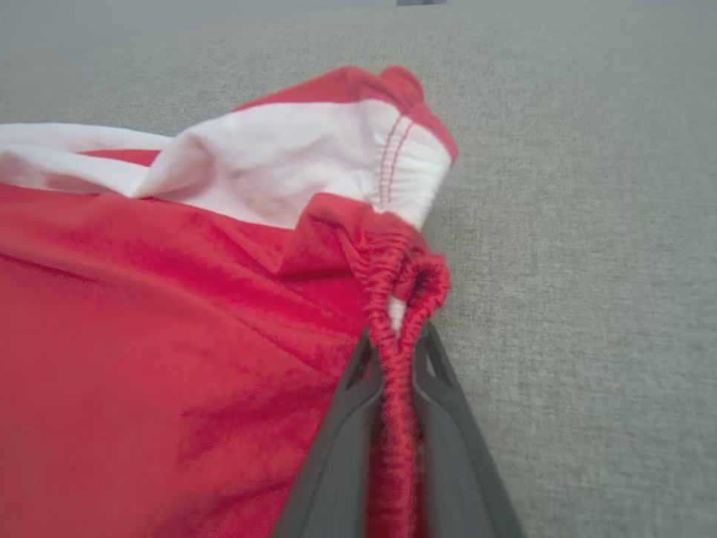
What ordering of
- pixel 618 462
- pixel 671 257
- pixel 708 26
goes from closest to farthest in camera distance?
pixel 618 462, pixel 671 257, pixel 708 26

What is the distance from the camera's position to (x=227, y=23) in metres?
0.278

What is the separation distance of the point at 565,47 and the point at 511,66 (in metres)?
0.033

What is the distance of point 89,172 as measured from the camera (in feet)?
0.505

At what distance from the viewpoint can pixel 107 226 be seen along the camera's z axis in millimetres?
137

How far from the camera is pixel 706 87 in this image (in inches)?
5.89

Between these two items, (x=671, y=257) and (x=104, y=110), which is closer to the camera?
(x=671, y=257)

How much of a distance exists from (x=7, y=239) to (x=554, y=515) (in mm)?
200

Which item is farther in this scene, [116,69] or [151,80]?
[116,69]

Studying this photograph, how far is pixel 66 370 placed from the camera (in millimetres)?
115

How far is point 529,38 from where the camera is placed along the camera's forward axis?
19.3 cm

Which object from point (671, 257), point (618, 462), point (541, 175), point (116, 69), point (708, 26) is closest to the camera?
point (618, 462)

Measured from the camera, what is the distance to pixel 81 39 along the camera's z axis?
0.327 metres

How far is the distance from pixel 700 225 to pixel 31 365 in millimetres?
219

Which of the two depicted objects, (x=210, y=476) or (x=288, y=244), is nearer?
(x=210, y=476)

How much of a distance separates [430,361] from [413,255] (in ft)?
0.092

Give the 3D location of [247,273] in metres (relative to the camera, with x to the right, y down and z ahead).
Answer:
(-0.034, 0.002, 0.118)

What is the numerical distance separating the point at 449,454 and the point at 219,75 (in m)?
0.232

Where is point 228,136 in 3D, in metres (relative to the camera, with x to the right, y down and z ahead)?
(-0.040, -0.041, 0.120)

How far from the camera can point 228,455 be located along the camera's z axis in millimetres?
93

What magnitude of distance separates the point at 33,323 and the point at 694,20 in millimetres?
331

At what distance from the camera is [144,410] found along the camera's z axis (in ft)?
0.337

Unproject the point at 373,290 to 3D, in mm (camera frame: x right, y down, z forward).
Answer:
(4, 5, 90)
